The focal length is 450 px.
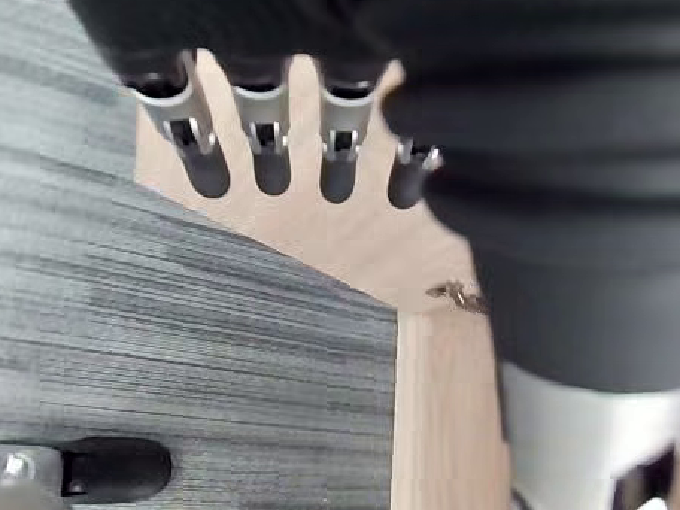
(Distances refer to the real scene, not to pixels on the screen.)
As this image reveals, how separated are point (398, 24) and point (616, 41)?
22mm

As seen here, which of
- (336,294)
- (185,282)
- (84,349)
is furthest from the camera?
(336,294)

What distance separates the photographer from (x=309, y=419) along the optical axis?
1.949 ft

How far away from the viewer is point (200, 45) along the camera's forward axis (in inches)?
3.04

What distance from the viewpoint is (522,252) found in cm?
5.2

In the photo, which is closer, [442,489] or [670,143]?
[670,143]

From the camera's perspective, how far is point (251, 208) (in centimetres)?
50.6

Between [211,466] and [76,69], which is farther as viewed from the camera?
[76,69]

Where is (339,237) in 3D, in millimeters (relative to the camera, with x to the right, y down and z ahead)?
(-2, -20, 510)

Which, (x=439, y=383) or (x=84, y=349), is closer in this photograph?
(x=84, y=349)

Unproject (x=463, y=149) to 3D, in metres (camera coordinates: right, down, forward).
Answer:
(0.015, -0.013, 0.055)

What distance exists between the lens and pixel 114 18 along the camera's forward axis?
0.074 meters

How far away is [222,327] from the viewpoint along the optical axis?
0.582m

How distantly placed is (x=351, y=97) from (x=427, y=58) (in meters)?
0.069

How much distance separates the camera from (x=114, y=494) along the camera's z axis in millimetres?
459

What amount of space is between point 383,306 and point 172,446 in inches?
13.88

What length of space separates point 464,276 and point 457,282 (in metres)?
0.018

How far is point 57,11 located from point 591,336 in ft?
2.560

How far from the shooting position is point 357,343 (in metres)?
0.660

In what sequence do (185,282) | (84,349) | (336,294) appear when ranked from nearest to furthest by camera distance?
(84,349)
(185,282)
(336,294)

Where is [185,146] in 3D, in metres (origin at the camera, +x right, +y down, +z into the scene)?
(-0.051, -0.035, 0.149)

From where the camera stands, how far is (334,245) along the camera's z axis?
1.734 feet

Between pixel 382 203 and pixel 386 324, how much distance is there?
1.017 ft
